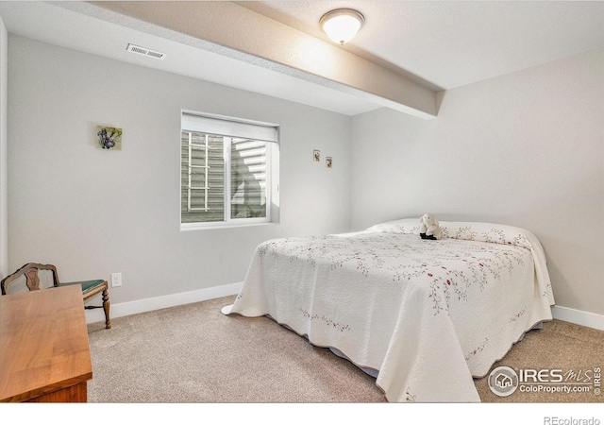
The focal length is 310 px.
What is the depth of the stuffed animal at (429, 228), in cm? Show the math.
Endpoints: (429, 213), (429, 239)
Actual span ≈ 23.9 cm
Apparent span = 239 - 213 = 26 px
Depth = focal length * actual span / apparent span = 310 * 23.9 / 26 = 285.0 cm
